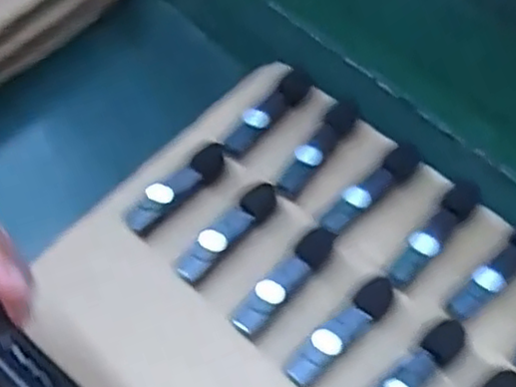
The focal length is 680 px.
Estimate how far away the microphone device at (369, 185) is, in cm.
34.9
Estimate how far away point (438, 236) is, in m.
0.334
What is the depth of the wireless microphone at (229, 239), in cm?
34.6
